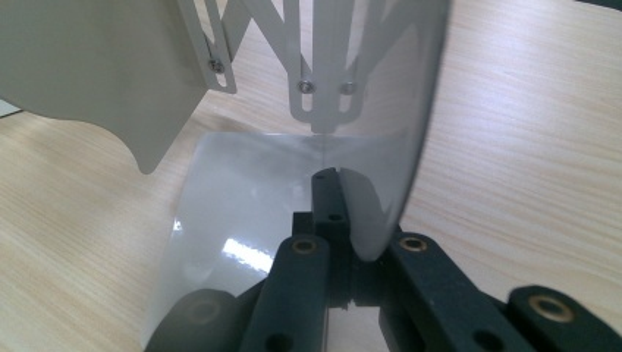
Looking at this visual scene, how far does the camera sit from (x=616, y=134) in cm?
23.2

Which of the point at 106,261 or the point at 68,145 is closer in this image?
the point at 106,261

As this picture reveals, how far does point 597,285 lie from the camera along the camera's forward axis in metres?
0.168

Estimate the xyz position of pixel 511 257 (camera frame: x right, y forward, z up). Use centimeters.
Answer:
(11.2, 17.6, -4.6)

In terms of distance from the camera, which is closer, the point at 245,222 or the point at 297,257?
the point at 297,257

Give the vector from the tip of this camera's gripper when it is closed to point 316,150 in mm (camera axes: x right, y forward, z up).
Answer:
(-5, 101, 23)

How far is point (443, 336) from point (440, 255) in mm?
23

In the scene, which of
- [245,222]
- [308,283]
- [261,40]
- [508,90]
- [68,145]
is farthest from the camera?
[261,40]

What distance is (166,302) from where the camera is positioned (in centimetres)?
15.9

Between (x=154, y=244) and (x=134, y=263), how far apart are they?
0.014 metres

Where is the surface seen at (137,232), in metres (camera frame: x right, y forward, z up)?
(-0.098, 0.180, -0.032)

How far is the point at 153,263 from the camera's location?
0.557 feet

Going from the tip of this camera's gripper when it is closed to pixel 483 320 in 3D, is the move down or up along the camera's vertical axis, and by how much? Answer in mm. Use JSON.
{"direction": "down", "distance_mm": 17}

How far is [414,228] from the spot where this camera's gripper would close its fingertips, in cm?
9.2

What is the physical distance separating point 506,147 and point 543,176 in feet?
0.096

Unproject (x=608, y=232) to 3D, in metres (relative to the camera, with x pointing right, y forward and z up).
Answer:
(0.175, 0.186, -0.033)

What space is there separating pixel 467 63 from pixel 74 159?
0.311 metres

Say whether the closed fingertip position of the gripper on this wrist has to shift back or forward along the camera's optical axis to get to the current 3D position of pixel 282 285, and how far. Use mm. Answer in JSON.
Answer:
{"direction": "back", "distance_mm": 53}

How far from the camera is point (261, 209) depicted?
0.190 meters

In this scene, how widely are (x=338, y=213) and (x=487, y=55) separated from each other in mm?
276

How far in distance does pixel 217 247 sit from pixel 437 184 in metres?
0.140

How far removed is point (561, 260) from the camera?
17.6 cm

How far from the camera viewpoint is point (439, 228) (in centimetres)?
18.6

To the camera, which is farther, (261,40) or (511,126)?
(261,40)

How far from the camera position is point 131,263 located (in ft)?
0.556

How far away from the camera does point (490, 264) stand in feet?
0.570

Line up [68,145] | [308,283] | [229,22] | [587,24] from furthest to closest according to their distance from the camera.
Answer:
[587,24]
[68,145]
[229,22]
[308,283]
